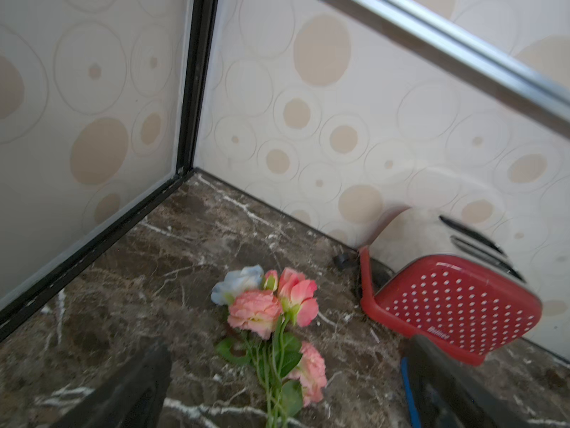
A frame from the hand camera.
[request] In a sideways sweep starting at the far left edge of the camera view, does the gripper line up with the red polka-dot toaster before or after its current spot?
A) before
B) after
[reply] B)
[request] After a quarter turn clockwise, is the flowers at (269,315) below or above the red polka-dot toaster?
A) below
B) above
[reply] B)
